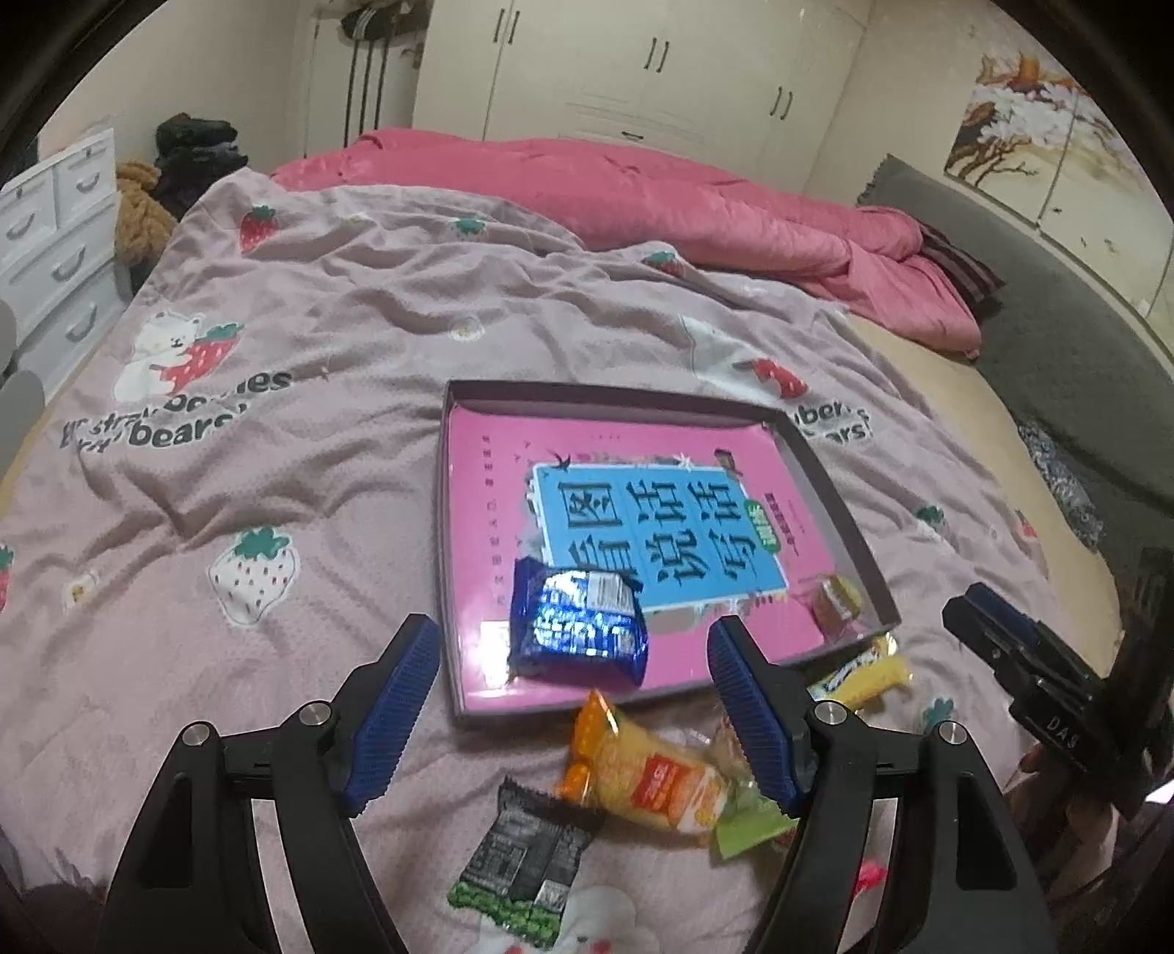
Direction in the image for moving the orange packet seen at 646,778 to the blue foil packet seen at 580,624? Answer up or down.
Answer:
Up.
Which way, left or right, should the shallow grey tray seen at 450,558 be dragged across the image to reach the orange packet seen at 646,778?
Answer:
Right.
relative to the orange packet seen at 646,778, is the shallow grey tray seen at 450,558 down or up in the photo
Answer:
Up.
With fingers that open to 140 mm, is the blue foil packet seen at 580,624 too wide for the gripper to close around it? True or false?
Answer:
False.
